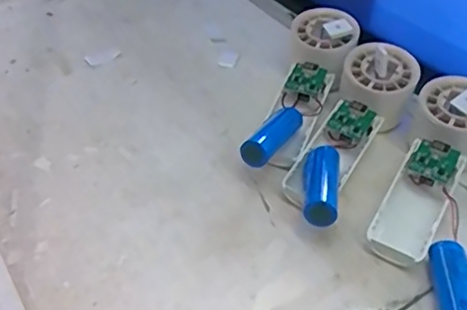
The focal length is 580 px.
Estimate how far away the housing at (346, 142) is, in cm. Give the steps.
Edges: (396, 46), (306, 221)
True size ≈ 14.8 cm
Size in the image = √((396 - 306)² + (221 - 46)²) = 197 px
Distance from the camera = focal length · true size / size in the image = 580 · 14.8 / 197 = 43.6 cm
